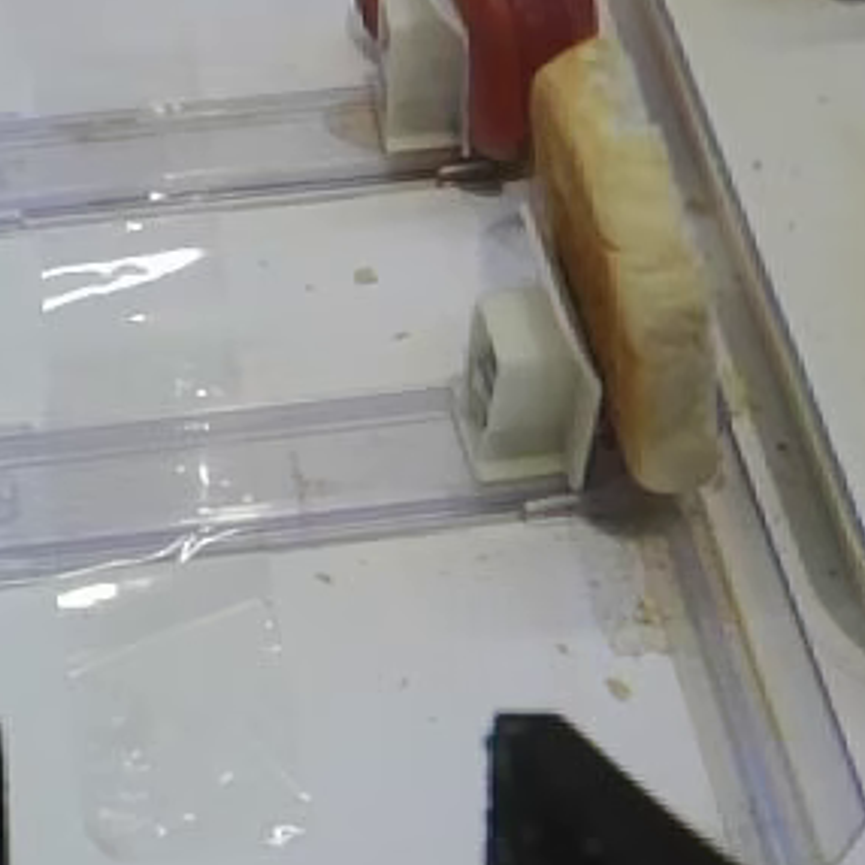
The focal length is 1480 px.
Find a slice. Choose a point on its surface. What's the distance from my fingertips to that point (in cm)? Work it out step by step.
Where the fingertips would meet: pixel (248, 820), depth ≈ 12.1 cm
Slice: pixel (618, 228), depth ≈ 25.4 cm
Forward = object depth - fingertip depth = 25.4 - 12.1 = 13.3 cm
Right of the fingertips ≈ 6.4 cm
Down from the fingertips ≈ -7.1 cm
Straight-line distance = sqrt(forward^2 + right^2 + down^2) = sqrt(13.3^2 + 6.4^2 + (-7.1)^2) = 16.4 cm
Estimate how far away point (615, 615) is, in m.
0.307
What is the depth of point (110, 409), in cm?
34.1
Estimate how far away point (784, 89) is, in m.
0.386
